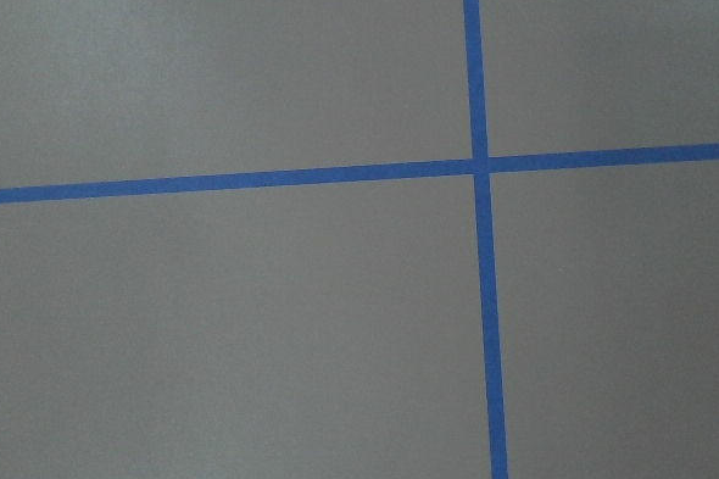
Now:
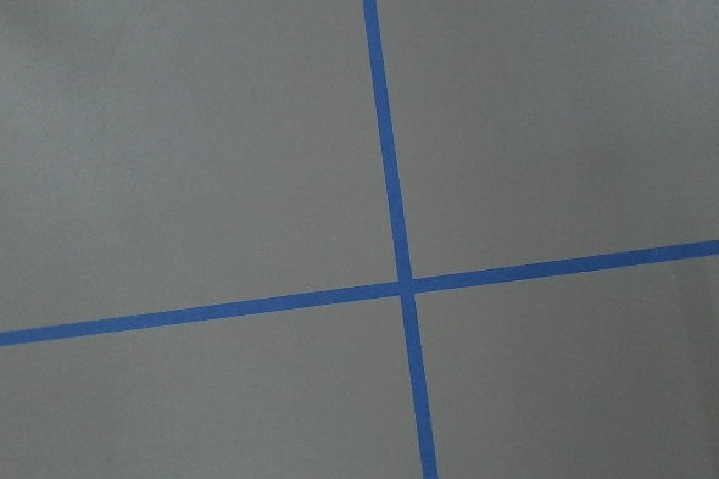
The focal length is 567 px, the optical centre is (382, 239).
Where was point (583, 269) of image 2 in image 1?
[677, 159]
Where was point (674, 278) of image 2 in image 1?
out of view
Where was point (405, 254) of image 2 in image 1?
[482, 130]
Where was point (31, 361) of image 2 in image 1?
[76, 217]
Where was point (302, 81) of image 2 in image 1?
out of view
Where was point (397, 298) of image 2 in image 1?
[470, 176]
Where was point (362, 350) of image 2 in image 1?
[428, 229]
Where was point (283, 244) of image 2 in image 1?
[350, 111]
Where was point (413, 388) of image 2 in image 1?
[481, 272]
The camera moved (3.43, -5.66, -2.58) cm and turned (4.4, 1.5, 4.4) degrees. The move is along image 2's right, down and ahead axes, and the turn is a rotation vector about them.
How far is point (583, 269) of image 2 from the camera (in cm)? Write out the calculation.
Same point in image 1: (677, 159)
Lens distortion: small
With the camera's turn undone = (677, 159) rotated by (-4.4, -1.5, -4.4) degrees = (651, 182)
Disparity in y = 182 - 269 = -87 px
Pixels from centre = 182 - 239 = -57 px
Depth = (focal length * move down - pixels from centre * move ahead) / disparity = (567 * (-5.66) - (-57) * (-2.58)) / (-87) = (-3209.22 - 147.06) / (-87) = -3356.28 / (-87) = 38.6 cm
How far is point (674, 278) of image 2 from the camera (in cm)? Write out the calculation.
Same point in image 1: out of view, so can't triangulate
Depth by eye ~ 38.2 cm
